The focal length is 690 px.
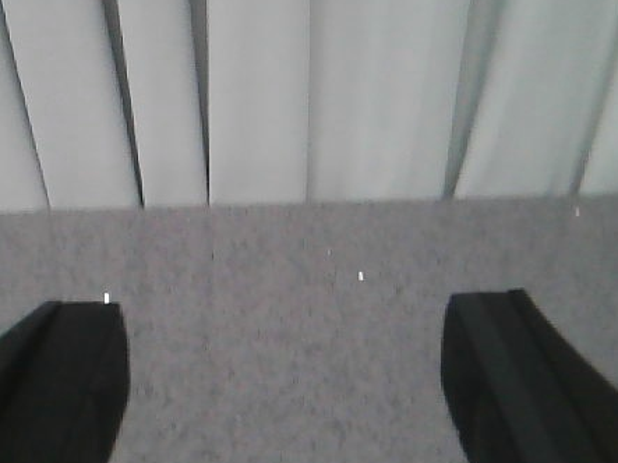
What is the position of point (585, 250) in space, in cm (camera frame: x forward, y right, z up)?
(61.2, 23.7, -1.5)

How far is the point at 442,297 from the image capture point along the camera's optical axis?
21.92 inches

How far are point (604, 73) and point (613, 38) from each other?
32 millimetres

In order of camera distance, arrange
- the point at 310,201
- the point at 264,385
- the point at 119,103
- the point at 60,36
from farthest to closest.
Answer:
the point at 310,201, the point at 119,103, the point at 60,36, the point at 264,385

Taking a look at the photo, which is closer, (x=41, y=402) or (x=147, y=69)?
(x=41, y=402)

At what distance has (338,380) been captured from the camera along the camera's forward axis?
48.5cm

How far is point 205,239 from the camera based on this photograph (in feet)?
1.974

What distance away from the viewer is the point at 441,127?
0.624 metres

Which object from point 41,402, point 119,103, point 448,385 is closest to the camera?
point 41,402

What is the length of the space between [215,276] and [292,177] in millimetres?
129

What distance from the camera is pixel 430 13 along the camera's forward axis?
55.3 cm

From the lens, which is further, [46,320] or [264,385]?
[264,385]

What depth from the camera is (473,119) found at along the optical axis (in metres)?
0.631

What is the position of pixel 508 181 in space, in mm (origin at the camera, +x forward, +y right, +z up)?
(668, 190, 48)

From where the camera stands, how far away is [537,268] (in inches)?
23.21

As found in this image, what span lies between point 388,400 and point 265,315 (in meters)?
0.113

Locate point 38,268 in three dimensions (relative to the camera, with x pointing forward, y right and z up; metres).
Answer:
(0.560, -0.219, -0.030)

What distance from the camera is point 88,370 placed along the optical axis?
3.61 inches

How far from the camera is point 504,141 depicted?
0.638m

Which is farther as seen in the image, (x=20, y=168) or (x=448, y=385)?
(x=20, y=168)

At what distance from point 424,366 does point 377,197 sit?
0.685 feet

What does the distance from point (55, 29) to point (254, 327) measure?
27.4 centimetres

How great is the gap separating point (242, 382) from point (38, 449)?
0.409m
